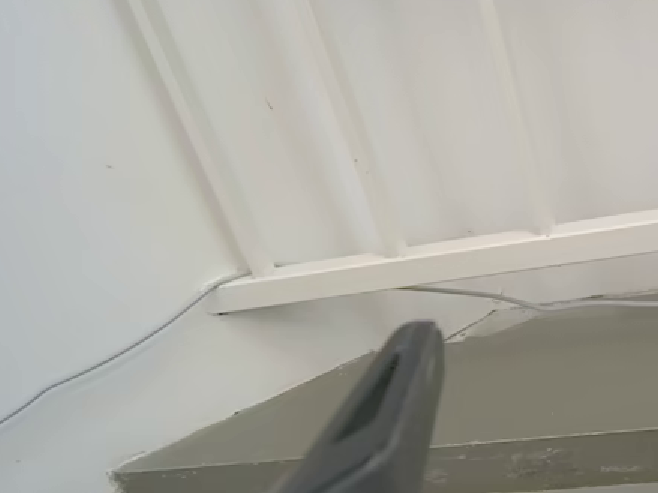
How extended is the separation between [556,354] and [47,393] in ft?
2.077

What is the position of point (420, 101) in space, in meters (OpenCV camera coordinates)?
(0.133, -0.211, 1.090)

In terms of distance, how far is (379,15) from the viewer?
1047 millimetres

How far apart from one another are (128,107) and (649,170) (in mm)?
674

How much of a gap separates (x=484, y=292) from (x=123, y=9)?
0.586 m

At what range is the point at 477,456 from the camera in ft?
2.699

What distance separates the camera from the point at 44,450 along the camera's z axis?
1.048m

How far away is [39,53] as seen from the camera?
952 millimetres

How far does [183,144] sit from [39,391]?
1.143 ft

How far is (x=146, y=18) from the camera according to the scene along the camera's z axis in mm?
941

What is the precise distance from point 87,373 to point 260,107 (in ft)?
1.307

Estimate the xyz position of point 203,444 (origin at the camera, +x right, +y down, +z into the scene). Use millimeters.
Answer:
(-158, 265, 1061)

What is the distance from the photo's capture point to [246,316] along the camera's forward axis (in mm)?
1084

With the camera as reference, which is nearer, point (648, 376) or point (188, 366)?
point (648, 376)

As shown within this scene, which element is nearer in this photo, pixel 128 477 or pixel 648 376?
pixel 648 376

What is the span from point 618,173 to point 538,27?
23.1 centimetres

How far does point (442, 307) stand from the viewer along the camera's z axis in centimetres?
114.2

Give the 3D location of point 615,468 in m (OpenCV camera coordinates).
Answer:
(0.305, 0.245, 0.749)

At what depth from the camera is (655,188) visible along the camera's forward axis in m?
0.985

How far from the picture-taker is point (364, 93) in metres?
1.062
